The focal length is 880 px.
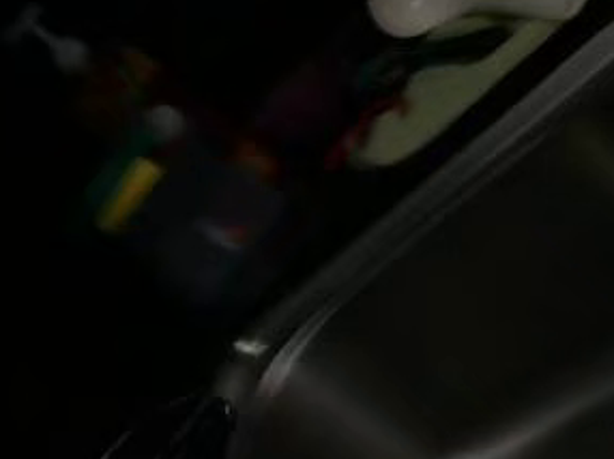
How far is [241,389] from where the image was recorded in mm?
613

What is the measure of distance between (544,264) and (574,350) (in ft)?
0.225

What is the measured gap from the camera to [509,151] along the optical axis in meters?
0.518

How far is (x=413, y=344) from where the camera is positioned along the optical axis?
0.591 meters

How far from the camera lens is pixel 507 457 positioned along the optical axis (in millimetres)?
587

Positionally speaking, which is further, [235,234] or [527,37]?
[235,234]

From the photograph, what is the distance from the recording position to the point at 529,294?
0.554 meters

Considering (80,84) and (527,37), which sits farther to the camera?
(80,84)

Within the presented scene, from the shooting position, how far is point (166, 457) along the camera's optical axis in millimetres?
85

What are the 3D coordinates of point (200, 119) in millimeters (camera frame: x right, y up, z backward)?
(-92, 97, -801)

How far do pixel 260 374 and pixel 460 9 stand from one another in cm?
30.1

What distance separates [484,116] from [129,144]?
1.139 ft

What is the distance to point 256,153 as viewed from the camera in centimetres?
75.9

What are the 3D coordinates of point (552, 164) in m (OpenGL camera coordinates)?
(0.147, 0.040, -0.511)

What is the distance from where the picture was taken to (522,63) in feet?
1.707

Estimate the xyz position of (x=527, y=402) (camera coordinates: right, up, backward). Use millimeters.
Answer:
(154, -120, -588)

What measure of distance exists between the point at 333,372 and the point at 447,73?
0.219 metres

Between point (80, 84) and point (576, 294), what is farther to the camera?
point (80, 84)

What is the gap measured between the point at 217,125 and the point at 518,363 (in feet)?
1.201

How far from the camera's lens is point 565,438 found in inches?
22.16
